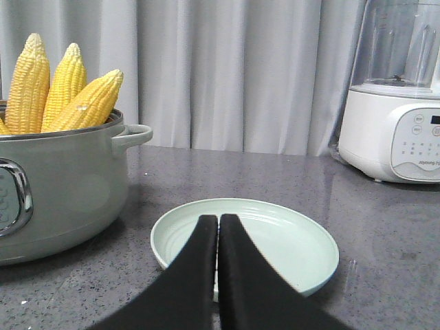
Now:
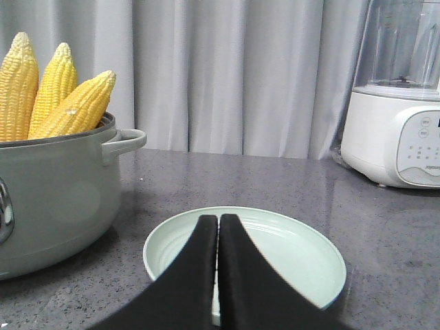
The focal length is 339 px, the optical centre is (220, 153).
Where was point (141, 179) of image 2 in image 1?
[146, 173]
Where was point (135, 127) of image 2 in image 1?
[140, 123]
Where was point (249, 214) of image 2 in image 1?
[249, 206]
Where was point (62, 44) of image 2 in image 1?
[73, 44]
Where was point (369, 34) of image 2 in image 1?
[366, 34]
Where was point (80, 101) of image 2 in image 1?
[90, 98]
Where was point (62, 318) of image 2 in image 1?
[76, 297]
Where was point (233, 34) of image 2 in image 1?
[234, 34]
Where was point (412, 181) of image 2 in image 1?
[406, 176]
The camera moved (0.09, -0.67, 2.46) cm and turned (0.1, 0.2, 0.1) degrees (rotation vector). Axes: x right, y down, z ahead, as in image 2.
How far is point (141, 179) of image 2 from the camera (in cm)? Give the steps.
Same point in image 1: (146, 173)
Lens distortion: small
With the camera's turn undone = (146, 173) rotated by (-0.1, -0.2, -0.1) degrees = (145, 174)
Parallax in y = 174 − 179 = -5 px, too small to triangulate
Depth by eye ≈ 60.7 cm
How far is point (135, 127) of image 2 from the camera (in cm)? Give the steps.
Same point in image 1: (140, 123)
Lens distortion: small
With the camera's turn undone = (140, 123) rotated by (-0.1, -0.2, -0.1) degrees = (139, 124)
Parallax in x = 139 − 135 = 4 px, too small to triangulate
Depth by eye ≈ 79.8 cm
